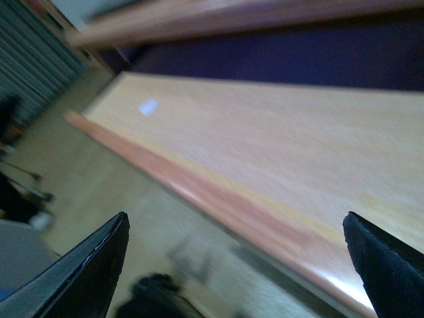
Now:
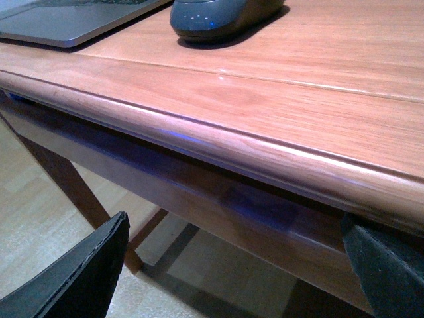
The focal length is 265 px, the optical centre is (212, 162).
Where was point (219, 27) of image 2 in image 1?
out of view
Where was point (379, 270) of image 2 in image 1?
on the gripper
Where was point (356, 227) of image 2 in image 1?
on the gripper
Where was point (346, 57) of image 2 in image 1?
out of view
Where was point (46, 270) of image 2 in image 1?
on the gripper
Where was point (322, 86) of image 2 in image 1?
out of view
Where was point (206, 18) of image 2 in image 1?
out of view
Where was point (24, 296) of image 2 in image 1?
on the gripper
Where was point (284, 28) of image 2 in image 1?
out of view
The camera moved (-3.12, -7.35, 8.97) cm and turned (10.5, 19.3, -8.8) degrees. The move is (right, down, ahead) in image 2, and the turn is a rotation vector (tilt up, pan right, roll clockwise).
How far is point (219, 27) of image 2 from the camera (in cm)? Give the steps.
Same point in image 1: out of view, so can't triangulate
Depth: about 17.2 cm
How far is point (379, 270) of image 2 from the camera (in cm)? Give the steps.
Same point in image 1: it moves with the camera, so can't triangulate
Depth: about 8.1 cm
